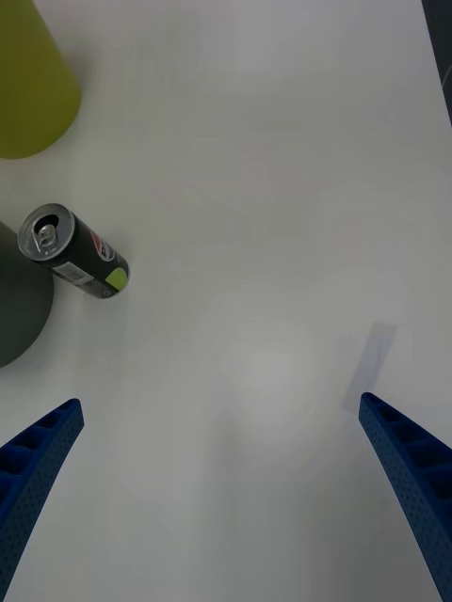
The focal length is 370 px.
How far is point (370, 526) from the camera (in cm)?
28.2
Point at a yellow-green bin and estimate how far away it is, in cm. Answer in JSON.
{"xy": [37, 92], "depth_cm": 41.8}
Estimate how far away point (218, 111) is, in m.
0.43
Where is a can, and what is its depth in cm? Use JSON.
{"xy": [56, 237], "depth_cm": 29.8}
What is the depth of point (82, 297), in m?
0.40
